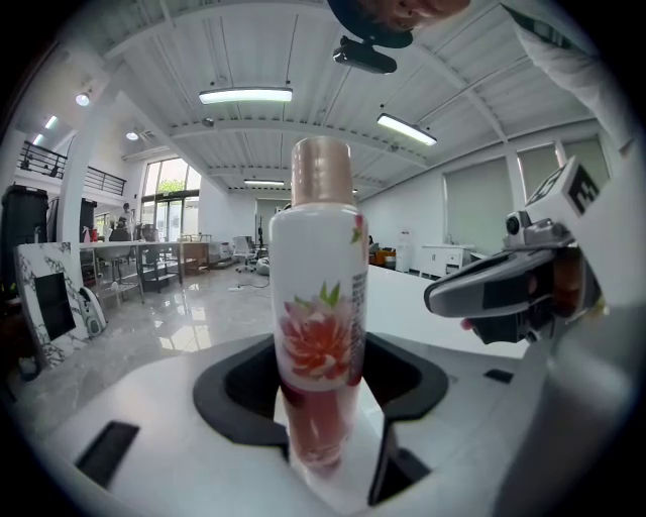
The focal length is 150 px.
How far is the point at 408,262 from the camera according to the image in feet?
13.413

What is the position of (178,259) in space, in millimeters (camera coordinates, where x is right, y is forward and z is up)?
(-2629, 2234, 4)

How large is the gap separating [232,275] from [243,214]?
8.781 ft

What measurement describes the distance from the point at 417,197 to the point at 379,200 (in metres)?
1.698

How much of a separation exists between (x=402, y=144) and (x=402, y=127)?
3.687 feet

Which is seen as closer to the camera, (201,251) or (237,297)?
(237,297)

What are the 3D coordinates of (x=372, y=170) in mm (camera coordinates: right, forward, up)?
(1556, 4032, 2641)

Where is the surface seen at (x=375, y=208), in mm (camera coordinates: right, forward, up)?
(2111, 5469, 1929)

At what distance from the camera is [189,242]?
2918 mm

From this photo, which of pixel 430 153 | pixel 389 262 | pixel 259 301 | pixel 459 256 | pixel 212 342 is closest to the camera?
pixel 212 342

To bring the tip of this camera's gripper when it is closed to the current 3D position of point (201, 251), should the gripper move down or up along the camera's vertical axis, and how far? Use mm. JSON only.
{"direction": "up", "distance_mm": 230}

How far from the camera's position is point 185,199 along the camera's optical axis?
4560 millimetres

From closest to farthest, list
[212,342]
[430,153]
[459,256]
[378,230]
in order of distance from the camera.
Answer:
1. [212,342]
2. [459,256]
3. [430,153]
4. [378,230]

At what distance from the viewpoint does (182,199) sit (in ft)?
14.732

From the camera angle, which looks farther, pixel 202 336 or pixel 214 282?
pixel 214 282

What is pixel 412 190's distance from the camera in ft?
12.722

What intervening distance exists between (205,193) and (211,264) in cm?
277.9

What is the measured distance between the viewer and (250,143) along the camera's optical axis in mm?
2731

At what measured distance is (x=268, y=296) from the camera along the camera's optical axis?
2091mm

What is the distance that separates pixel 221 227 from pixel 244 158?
2.622 metres

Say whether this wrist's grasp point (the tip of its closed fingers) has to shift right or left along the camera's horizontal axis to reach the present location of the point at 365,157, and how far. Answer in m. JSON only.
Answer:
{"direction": "right", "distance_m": 1.135}

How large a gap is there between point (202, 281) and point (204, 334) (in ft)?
6.737

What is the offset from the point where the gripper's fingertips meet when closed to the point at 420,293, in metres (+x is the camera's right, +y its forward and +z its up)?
(0.420, 0.471, -0.093)

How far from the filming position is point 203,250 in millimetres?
3245

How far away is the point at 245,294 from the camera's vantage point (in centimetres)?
211.9

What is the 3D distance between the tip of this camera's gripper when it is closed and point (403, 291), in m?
0.650
